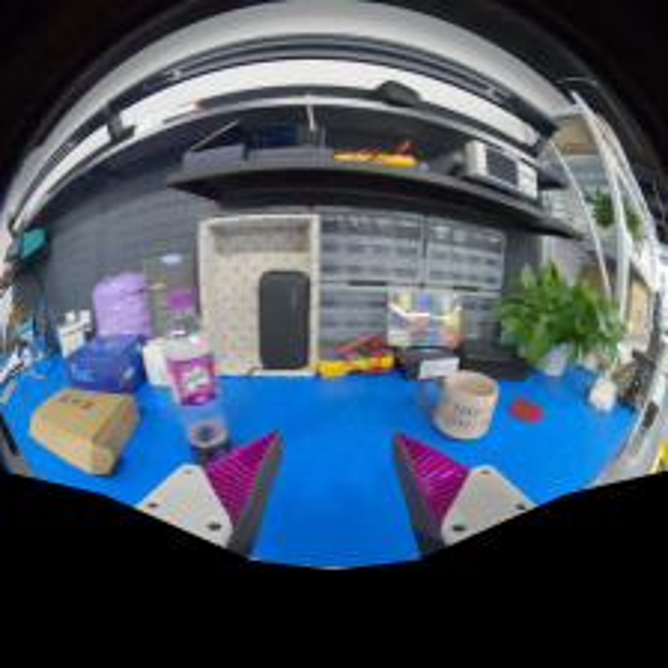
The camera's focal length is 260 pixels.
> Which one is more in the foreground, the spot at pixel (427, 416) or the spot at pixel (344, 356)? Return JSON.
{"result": "spot at pixel (427, 416)"}
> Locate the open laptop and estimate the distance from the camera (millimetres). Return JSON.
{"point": null, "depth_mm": null}
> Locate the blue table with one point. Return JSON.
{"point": [329, 448]}
